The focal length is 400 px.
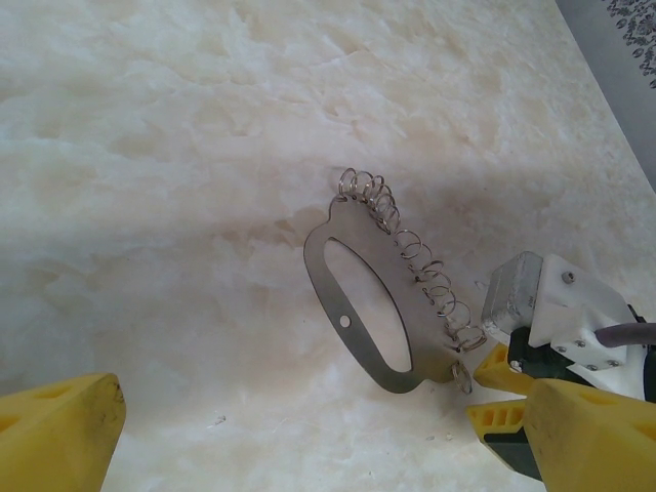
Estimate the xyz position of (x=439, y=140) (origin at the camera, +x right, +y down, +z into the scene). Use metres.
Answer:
(0.110, -0.101, 0.375)

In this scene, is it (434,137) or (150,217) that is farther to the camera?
(434,137)

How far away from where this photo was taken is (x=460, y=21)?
482 mm

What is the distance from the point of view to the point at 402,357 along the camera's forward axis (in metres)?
0.269

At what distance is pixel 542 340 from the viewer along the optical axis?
169 millimetres

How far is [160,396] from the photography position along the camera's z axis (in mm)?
195

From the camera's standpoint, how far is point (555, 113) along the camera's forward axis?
1.684 ft

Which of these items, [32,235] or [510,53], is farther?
[510,53]

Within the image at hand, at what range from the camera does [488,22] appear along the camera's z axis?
1.703 ft

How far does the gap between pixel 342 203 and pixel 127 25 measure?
18.4 cm

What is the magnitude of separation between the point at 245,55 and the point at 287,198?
0.389 feet

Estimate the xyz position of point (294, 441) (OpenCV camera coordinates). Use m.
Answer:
(-0.014, 0.104, 0.217)

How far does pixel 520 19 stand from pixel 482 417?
0.572 metres

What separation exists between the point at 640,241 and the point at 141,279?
0.571 metres

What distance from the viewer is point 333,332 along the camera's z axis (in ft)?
0.825

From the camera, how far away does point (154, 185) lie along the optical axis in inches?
9.08

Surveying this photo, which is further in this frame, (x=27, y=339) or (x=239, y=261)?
(x=239, y=261)
